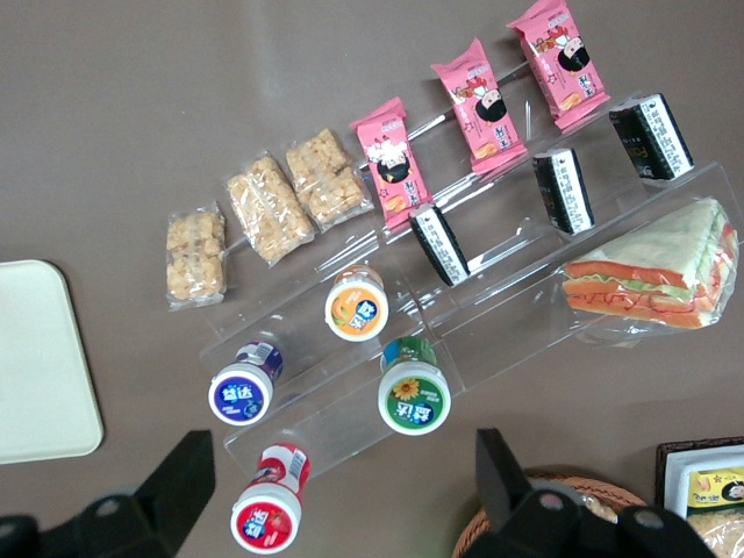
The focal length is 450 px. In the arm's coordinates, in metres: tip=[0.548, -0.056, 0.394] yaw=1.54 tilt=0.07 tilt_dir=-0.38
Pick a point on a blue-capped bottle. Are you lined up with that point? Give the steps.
Blue-capped bottle: at (242, 392)
Going straight down, the gripper lands at: (373, 290)
Offset right in the image ~ -0.119 m
Offset up in the image ~ -0.092 m
Image right, in the arm's axes = (cos(yaw), sin(yaw)) = (cos(1.54), sin(1.54)) = (0.031, 1.000)
Image up, in the arm's axes = (-sin(yaw), cos(yaw)) = (-1.000, 0.031)
Move = offset right * image right + offset up * image up = -0.119 * (0.031, 1.000) + (-0.092) * (-1.000, 0.031) = (0.088, -0.122) m
Target = tip + move = (0.548, -0.056) + (0.088, -0.122) = (0.636, -0.178) m
Length of the move = sqrt(0.088**2 + (-0.122)**2) = 0.150 m
Lined up (within 0.02 m)? 0.150 >= 0.02, so no
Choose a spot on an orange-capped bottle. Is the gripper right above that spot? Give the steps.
Orange-capped bottle: at (357, 309)
Going straight down, the gripper lands at: (373, 290)
Offset right in the image ~ -0.014 m
Offset up in the image ~ -0.016 m
Image right, in the arm's axes = (cos(yaw), sin(yaw)) = (cos(1.54), sin(1.54)) = (0.031, 1.000)
Image up, in the arm's axes = (-sin(yaw), cos(yaw)) = (-1.000, 0.031)
Move = offset right * image right + offset up * image up = -0.014 * (0.031, 1.000) + (-0.016) * (-1.000, 0.031) = (0.016, -0.014) m
Target = tip + move = (0.548, -0.056) + (0.016, -0.014) = (0.564, -0.070) m
Length of the move = sqrt(0.016**2 + (-0.014)**2) = 0.021 m
Lined up (within 0.02 m)? 0.021 >= 0.02, so no
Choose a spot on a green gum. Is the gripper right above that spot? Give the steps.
Green gum: at (415, 396)
Going straight down, the gripper lands at: (373, 290)
Offset right in the image ~ 0.033 m
Offset up in the image ~ -0.069 m
Image right, in the arm's axes = (cos(yaw), sin(yaw)) = (cos(1.54), sin(1.54)) = (0.031, 1.000)
Image up, in the arm's axes = (-sin(yaw), cos(yaw)) = (-1.000, 0.031)
Move = offset right * image right + offset up * image up = 0.033 * (0.031, 1.000) + (-0.069) * (-1.000, 0.031) = (0.070, 0.031) m
Target = tip + move = (0.548, -0.056) + (0.070, 0.031) = (0.618, -0.025) m
Length of the move = sqrt(0.070**2 + 0.031**2) = 0.077 m
Lined up (within 0.02 m)? 0.077 >= 0.02, so no
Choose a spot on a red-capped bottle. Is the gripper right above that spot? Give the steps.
Red-capped bottle: at (269, 512)
Going straight down, the gripper lands at: (373, 290)
Offset right in the image ~ -0.085 m
Offset up in the image ~ -0.167 m
Image right, in the arm's axes = (cos(yaw), sin(yaw)) = (cos(1.54), sin(1.54)) = (0.031, 1.000)
Image up, in the arm's axes = (-sin(yaw), cos(yaw)) = (-1.000, 0.031)
Move = offset right * image right + offset up * image up = -0.085 * (0.031, 1.000) + (-0.167) * (-1.000, 0.031) = (0.164, -0.090) m
Target = tip + move = (0.548, -0.056) + (0.164, -0.090) = (0.712, -0.146) m
Length of the move = sqrt(0.164**2 + (-0.090)**2) = 0.187 m
Lined up (within 0.02 m)? 0.187 >= 0.02, so no
